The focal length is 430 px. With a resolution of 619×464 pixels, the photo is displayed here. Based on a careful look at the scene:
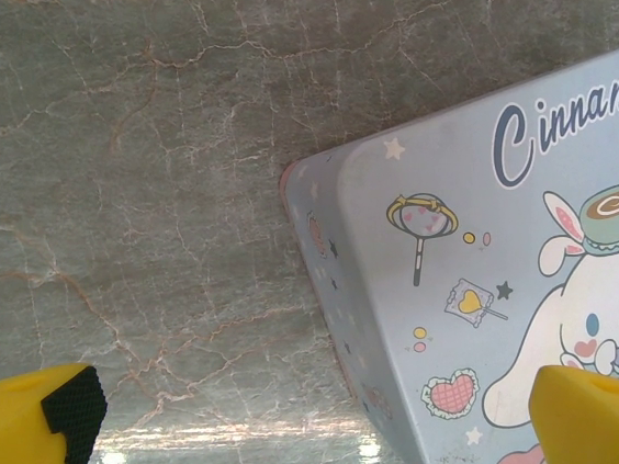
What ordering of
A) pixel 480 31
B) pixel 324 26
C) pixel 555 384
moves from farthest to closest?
pixel 480 31 > pixel 324 26 > pixel 555 384

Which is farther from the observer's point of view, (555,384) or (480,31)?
(480,31)

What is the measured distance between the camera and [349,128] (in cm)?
19.0

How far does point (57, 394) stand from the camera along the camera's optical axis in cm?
7.9

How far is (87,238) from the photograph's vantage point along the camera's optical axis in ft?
0.534

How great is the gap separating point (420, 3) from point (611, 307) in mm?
148

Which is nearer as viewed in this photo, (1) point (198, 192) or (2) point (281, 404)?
(1) point (198, 192)

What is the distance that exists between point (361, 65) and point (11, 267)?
16.1cm

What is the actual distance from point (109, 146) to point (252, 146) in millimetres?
55

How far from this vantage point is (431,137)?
11.7 centimetres

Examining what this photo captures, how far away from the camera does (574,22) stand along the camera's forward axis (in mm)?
221

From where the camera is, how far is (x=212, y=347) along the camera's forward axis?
18.2cm

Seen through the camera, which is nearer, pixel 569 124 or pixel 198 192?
pixel 569 124

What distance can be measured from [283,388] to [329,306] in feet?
0.158

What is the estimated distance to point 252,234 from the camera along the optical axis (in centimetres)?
18.2

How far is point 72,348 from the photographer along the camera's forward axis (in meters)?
0.165

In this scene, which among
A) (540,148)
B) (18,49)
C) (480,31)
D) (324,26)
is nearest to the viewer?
(540,148)

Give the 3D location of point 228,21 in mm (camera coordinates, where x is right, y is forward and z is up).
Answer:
(-32, 170, 84)

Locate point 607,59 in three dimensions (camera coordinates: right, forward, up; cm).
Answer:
(9.4, 13.3, 5.4)

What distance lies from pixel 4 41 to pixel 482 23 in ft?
0.658

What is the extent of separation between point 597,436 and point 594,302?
82mm

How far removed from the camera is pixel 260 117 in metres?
0.178

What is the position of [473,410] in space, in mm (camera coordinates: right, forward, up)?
(50, 132, -55)
